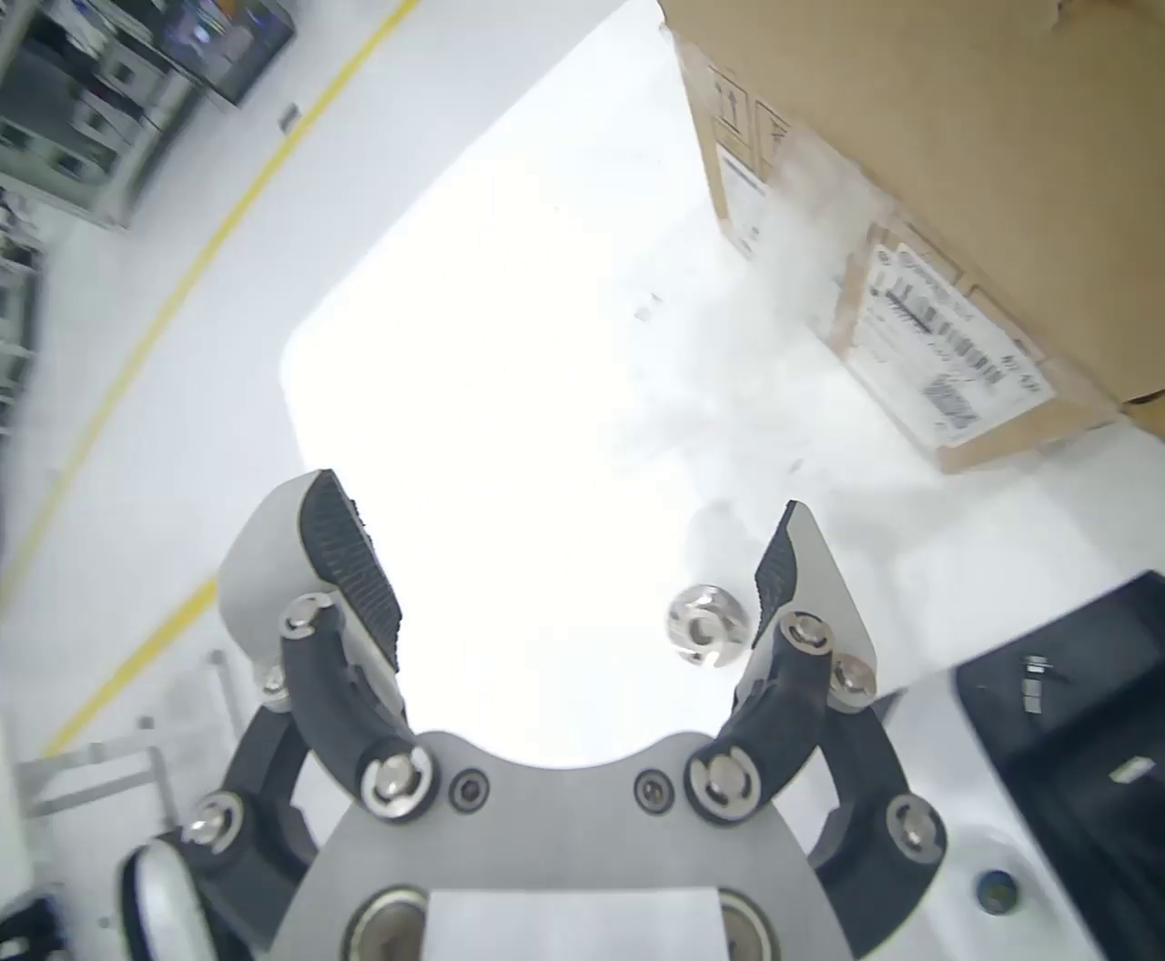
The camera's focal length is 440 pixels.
For my lab report, what is the width of the small metal flange nut at pixel column 704, row 627 (centimetres)? Roughly is fine. 6 centimetres
